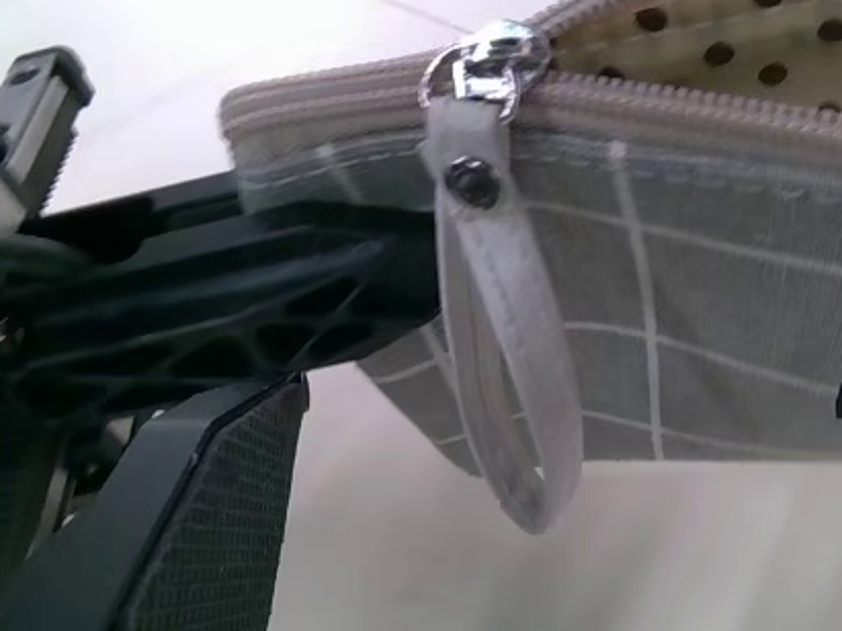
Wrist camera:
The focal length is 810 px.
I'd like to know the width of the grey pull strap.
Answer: Around 1.6 cm.
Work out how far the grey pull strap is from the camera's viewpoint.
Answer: Around 11.1 cm.
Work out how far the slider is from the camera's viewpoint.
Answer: Around 9.9 cm.
